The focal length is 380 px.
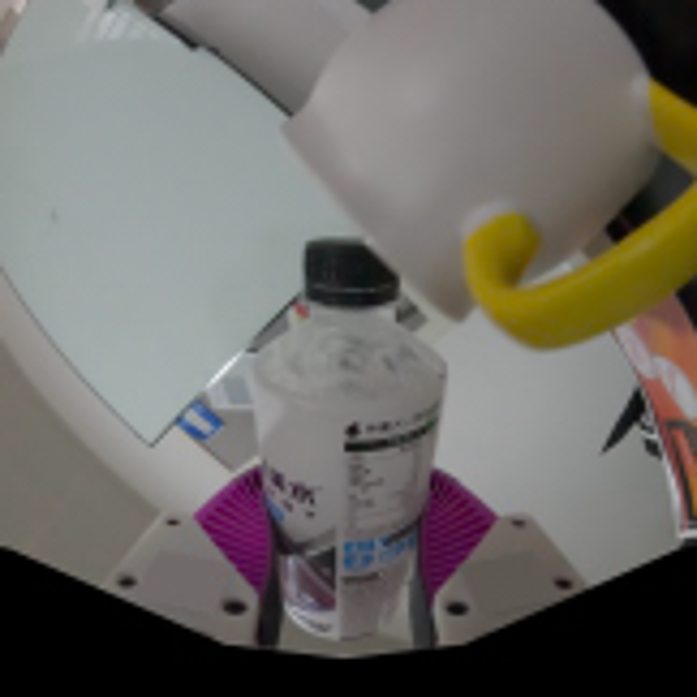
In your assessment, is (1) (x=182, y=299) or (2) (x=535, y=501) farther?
(2) (x=535, y=501)

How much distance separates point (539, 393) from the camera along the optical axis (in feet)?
3.60

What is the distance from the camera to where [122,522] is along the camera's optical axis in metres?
1.51

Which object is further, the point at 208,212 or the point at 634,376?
the point at 634,376

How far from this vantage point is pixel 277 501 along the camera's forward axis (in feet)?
0.35

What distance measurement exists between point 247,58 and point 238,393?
1007 millimetres

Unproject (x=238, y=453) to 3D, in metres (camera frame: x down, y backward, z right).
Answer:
(0.401, -1.337, -0.408)

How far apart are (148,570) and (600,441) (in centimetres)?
150.8

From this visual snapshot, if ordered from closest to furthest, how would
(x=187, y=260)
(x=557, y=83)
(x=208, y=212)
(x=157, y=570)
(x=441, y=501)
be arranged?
1. (x=557, y=83)
2. (x=157, y=570)
3. (x=441, y=501)
4. (x=208, y=212)
5. (x=187, y=260)

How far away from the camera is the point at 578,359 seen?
1026 mm

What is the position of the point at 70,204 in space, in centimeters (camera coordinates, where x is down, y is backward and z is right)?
(-28.7, -58.1, -58.3)

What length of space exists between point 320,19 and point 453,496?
3.260ft

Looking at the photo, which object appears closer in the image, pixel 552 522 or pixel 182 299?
pixel 182 299

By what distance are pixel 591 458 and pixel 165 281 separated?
59.63 inches

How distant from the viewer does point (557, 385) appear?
1075 millimetres

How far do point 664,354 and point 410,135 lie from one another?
0.751 ft

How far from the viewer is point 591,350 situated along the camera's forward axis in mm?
1007

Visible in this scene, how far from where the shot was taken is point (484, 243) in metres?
0.06

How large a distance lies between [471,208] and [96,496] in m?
2.06

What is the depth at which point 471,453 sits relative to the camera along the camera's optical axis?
1.23m

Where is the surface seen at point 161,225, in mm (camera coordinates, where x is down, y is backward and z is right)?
(-206, -567, -323)

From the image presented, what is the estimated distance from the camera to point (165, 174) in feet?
1.69

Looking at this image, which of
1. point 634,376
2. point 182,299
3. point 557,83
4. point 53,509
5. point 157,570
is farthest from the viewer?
point 53,509
